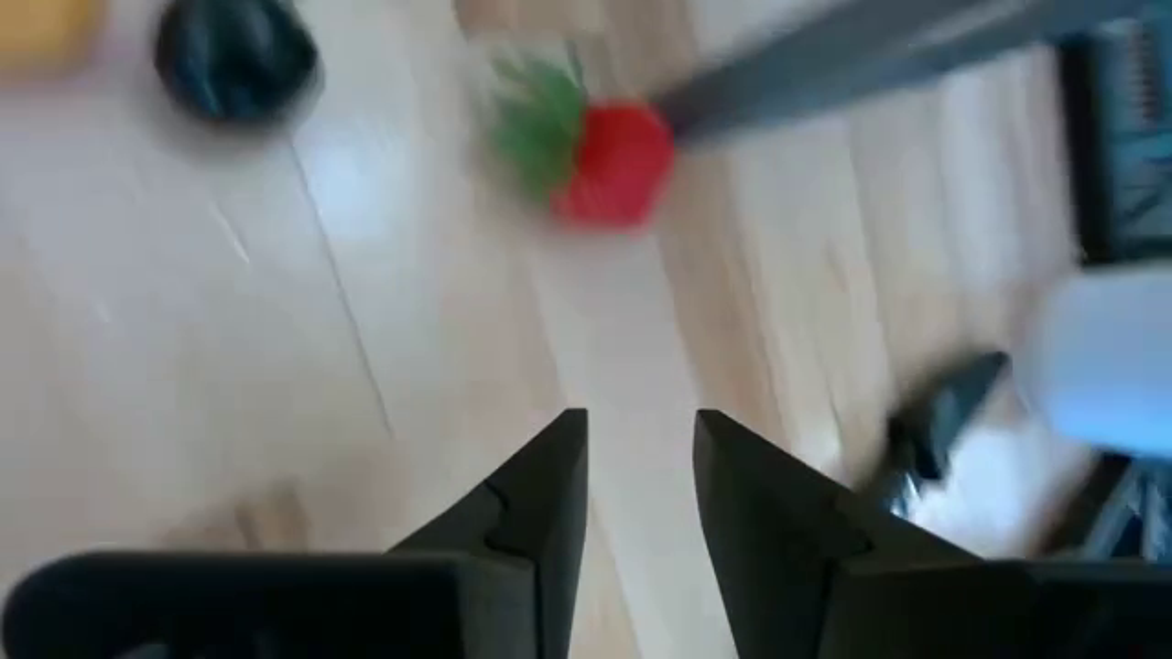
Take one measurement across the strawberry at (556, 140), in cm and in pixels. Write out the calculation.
Real size ≈ 4.2 cm
Edge pixels: (498, 115), (660, 187)
Apparent size = √((660 - 498)² + (187 - 115)²) = 177 px
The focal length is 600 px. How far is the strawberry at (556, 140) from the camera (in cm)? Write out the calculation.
Depth = focal length · real size / apparent size = 600 · 4.2 / 177 = 14.2 cm
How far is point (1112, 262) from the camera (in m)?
0.351
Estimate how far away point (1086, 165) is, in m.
0.347
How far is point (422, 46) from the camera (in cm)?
13.0
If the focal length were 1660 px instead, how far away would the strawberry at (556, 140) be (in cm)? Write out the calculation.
Depth = focal length · real size / apparent size = 1660 · 4.2 / 177 = 39.4 cm
